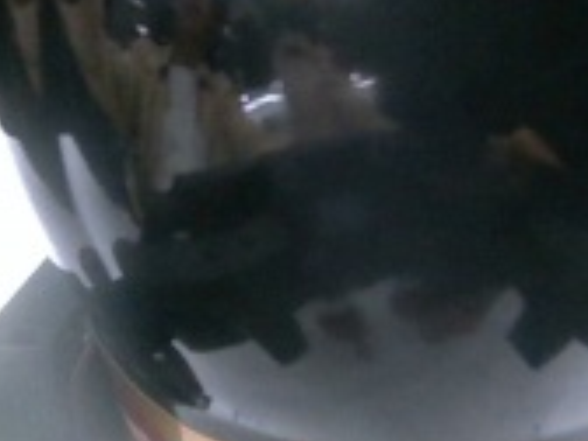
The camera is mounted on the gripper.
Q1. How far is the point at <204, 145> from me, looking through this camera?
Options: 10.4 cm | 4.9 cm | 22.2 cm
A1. 4.9 cm

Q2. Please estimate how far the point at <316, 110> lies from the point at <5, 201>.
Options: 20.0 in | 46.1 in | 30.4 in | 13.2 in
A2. 13.2 in

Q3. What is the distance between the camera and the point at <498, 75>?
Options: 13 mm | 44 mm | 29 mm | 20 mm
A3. 44 mm

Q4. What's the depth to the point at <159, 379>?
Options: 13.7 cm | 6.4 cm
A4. 6.4 cm

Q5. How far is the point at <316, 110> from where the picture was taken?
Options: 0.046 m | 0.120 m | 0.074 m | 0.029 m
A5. 0.046 m

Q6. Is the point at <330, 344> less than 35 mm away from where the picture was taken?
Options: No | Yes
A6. No

